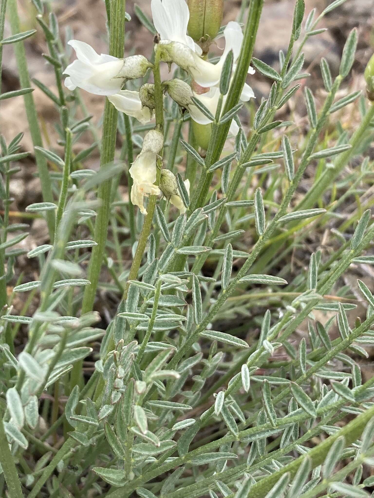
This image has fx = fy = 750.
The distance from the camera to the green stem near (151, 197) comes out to 188 mm.
